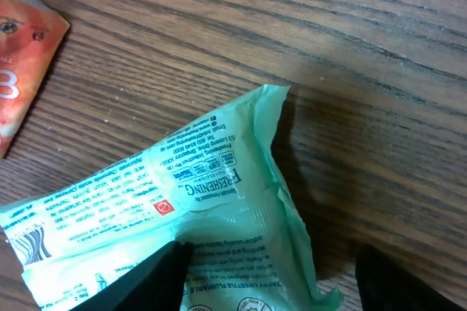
Lining up with the small orange plastic packet near column 33, row 26 — what's the left/right and up/down move for the gripper?
[A] 8.6 centimeters to the right, then 7.1 centimeters up
[B] 8.6 centimeters to the left, then 7.1 centimeters down
[C] 8.6 centimeters to the right, then 7.1 centimeters down
[D] 8.6 centimeters to the left, then 7.1 centimeters up
D
Estimate depth: the small orange plastic packet near column 33, row 26.
[A] 16.1 centimeters
[B] 9.9 centimeters
B
State whether the barcode near column 28, row 244 appears left or right of the gripper.
[A] right
[B] left
B
